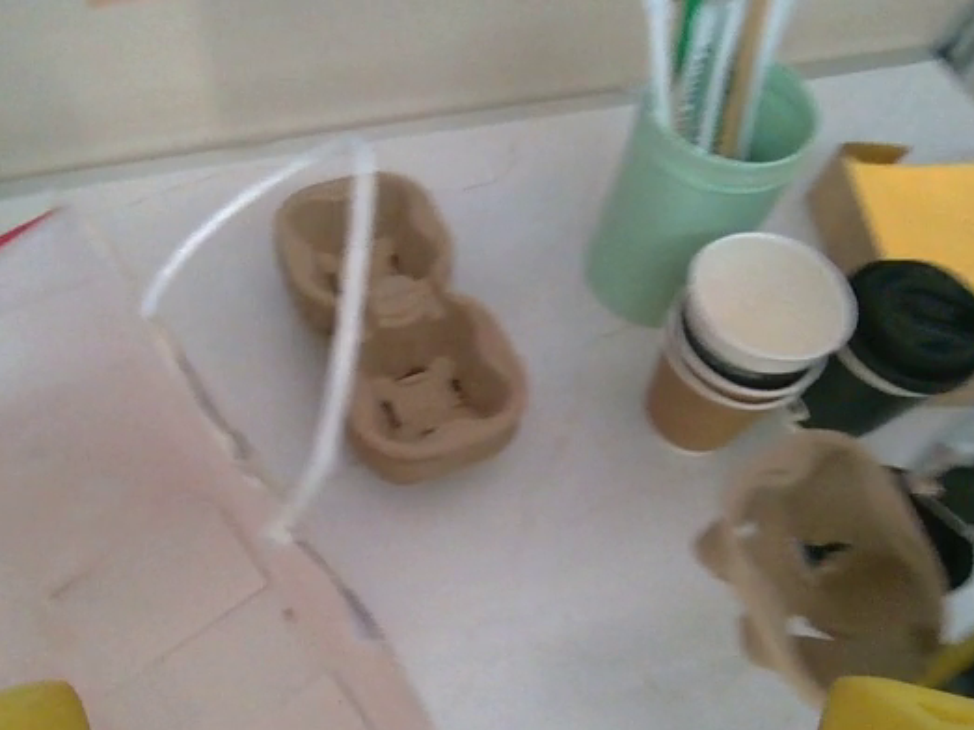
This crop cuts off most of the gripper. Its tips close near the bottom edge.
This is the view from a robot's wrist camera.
**Question:** How far is it from the fingertips to the red paper bag at (88,559)? Use cm. Digits only.
**Answer:** 41.0

